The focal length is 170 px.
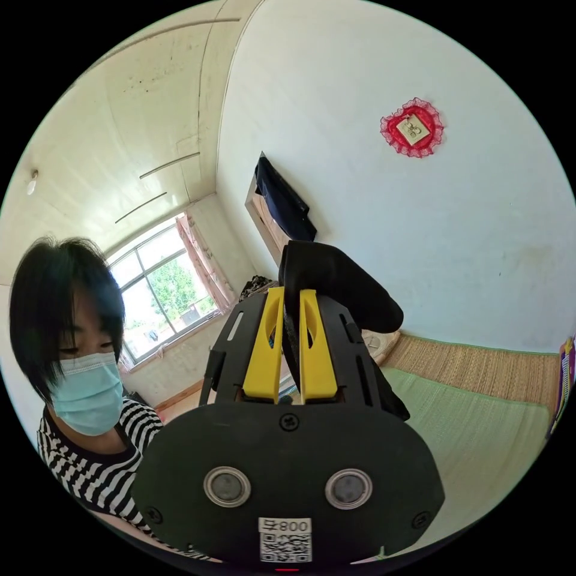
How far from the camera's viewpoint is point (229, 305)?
405.7 cm

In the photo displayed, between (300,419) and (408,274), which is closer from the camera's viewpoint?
(300,419)

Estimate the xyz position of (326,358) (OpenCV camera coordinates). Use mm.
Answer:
(16, 29, 72)

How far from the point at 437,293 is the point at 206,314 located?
15.292 ft

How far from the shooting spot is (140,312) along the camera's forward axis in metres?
3.501

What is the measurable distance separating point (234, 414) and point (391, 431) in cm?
5.3

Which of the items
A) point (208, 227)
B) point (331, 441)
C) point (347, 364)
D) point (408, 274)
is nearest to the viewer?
point (331, 441)

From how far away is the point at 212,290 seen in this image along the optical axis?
3965mm

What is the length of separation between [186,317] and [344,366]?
4878 millimetres

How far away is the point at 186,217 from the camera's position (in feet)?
11.120

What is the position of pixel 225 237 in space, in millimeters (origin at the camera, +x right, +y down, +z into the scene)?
(-1542, -1356, 3781)

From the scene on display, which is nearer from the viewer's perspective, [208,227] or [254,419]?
[254,419]

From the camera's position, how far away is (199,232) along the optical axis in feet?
11.587

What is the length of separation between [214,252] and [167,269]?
4.678ft

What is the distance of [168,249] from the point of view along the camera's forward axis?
3.609m

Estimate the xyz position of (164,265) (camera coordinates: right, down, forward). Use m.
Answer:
(-3.254, -0.741, 3.632)

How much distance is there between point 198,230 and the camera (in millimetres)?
3518

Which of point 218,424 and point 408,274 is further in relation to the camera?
point 408,274

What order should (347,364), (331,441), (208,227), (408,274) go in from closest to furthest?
(331,441) → (347,364) → (408,274) → (208,227)

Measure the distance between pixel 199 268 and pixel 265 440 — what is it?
4.415m

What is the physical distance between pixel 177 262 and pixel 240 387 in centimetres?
475.0

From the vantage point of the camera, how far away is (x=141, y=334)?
3545 millimetres

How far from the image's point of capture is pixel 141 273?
339.7cm
